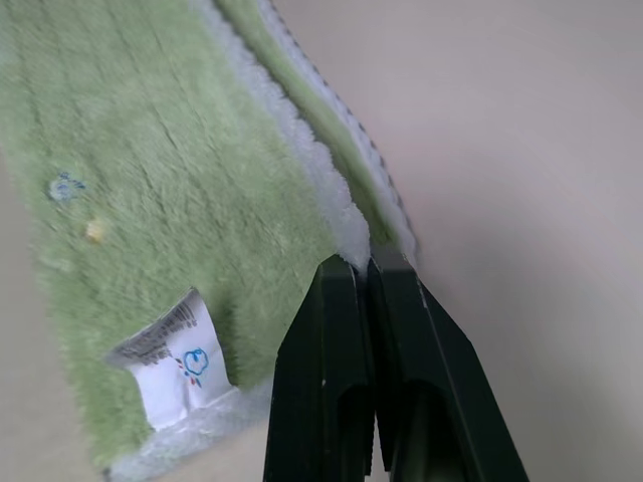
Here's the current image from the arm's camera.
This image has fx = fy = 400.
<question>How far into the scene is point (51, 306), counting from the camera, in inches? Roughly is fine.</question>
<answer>5 inches.</answer>
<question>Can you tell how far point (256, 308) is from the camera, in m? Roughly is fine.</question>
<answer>Somewhere near 0.11 meters.</answer>
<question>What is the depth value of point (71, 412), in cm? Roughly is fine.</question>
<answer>I'd say 11 centimeters.</answer>
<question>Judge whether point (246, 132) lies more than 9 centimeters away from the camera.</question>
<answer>yes</answer>
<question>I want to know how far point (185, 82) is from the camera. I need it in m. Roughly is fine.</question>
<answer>It's about 0.15 meters away.</answer>
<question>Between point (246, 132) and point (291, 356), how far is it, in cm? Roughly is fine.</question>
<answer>~9 centimeters</answer>
